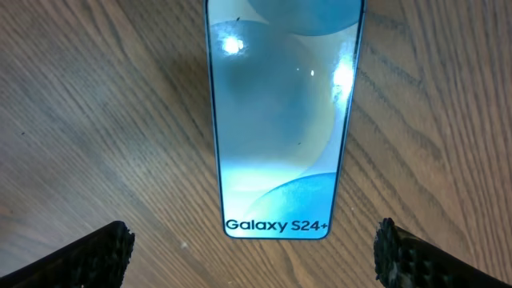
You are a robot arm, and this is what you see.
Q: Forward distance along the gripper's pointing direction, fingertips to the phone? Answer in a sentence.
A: That'd be 6 cm.
